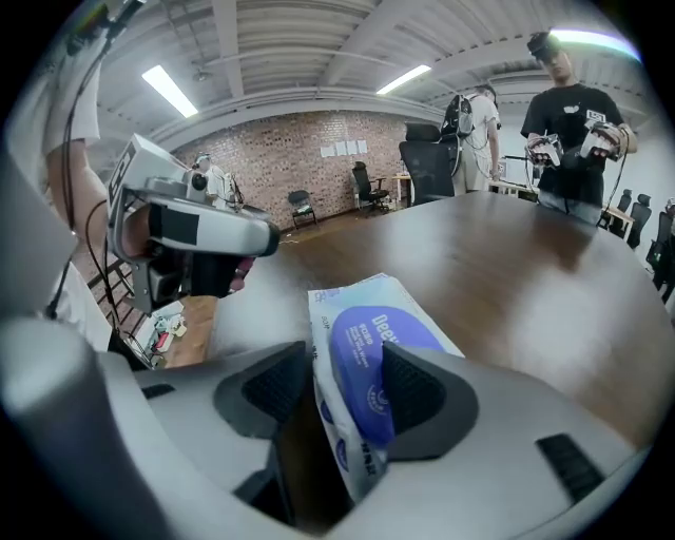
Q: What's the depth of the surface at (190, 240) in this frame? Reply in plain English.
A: The surface at (190, 240) is at a depth of 3.1 inches.
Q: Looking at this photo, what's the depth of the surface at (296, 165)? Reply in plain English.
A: The estimated depth of the surface at (296, 165) from the camera is 112.8 inches.
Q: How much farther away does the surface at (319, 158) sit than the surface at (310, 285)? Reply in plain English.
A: How much farther the surface at (319, 158) is than the surface at (310, 285) from the camera: 108.1 inches.
